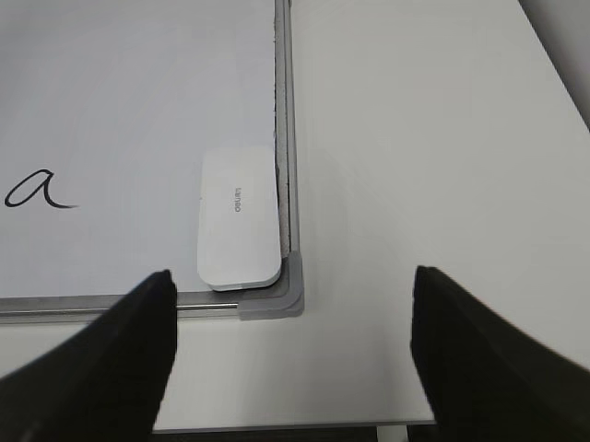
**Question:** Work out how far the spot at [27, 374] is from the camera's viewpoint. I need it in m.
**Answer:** 0.072

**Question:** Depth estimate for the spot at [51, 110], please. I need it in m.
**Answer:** 0.422

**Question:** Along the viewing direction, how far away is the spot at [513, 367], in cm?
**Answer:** 7.5

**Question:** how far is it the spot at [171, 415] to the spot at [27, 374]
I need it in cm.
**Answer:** 21.6

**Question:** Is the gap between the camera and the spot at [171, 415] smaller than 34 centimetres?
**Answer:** Yes.

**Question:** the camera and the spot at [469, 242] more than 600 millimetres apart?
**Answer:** No.

